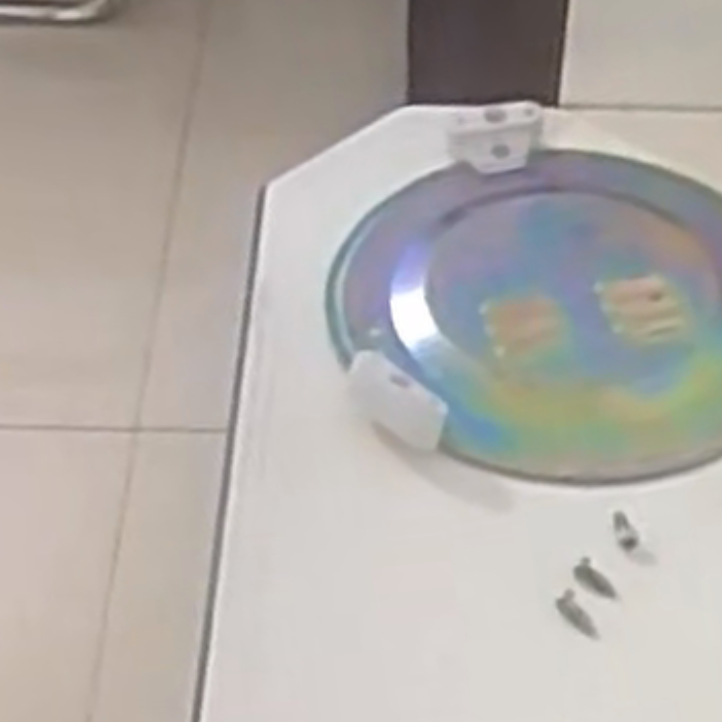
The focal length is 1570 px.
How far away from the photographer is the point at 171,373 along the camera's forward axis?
2.061 m

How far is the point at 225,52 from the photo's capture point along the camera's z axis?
1.845 meters

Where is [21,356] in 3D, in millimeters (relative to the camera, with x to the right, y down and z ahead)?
(-448, -5, 2095)

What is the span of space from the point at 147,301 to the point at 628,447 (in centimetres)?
160.7

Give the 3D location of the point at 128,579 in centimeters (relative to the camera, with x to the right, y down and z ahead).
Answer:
(-20.2, 18.9, 136.2)

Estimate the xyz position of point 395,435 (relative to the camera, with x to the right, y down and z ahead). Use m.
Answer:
(0.010, 0.022, 0.466)

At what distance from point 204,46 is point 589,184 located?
4.315 feet

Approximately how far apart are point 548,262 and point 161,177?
4.829ft

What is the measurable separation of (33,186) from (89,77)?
18.1 cm

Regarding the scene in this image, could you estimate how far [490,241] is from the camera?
0.534 metres

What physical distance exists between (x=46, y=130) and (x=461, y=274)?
1505mm

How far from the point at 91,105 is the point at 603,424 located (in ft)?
4.989

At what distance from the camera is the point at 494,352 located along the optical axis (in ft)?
1.620

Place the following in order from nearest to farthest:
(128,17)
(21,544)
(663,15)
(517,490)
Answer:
(517,490) → (663,15) → (21,544) → (128,17)

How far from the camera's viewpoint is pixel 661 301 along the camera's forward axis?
1.657 feet

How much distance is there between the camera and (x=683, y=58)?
57.5 centimetres

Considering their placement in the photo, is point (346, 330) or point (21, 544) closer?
point (346, 330)

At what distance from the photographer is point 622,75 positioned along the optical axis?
1.901 feet

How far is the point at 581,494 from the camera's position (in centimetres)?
45.8

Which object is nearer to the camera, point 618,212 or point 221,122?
point 618,212

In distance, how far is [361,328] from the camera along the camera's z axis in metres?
0.505

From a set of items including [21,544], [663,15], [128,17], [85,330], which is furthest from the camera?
[85,330]
